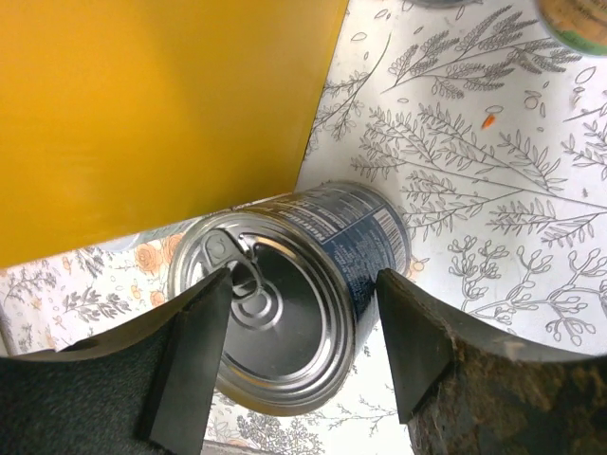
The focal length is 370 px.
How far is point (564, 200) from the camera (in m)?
0.186
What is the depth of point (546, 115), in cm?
18.1
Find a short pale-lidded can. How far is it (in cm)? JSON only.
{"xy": [304, 253], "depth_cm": 12.8}
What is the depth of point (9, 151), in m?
0.088
